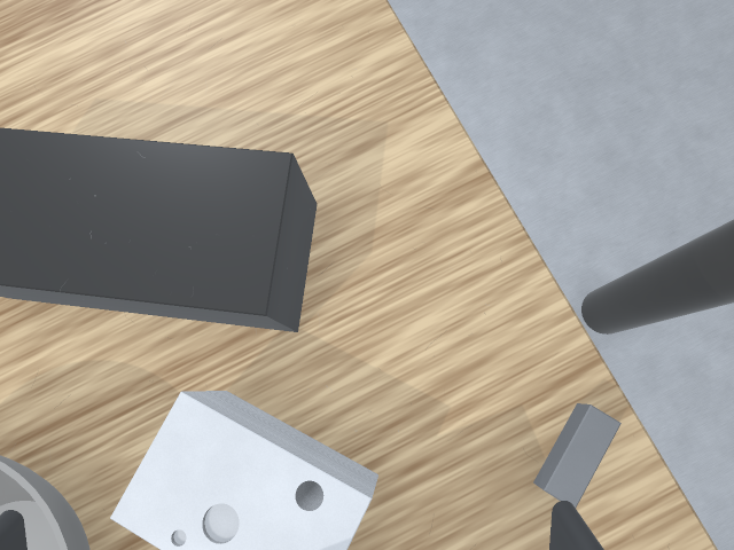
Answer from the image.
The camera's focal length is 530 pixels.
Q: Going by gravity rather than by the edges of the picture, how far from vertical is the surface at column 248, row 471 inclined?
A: ~90°
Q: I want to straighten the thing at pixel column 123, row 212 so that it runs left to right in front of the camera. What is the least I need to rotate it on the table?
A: ~7°
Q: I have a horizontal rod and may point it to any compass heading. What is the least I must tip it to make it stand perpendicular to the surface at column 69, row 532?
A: ~13°
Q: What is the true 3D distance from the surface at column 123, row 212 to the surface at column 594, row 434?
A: ~29.6 cm
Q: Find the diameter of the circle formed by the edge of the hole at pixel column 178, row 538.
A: ~0.8 cm
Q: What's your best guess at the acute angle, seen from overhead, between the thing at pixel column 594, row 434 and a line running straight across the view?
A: ~58°
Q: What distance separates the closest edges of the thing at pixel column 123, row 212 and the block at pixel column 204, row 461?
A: ~4.4 cm
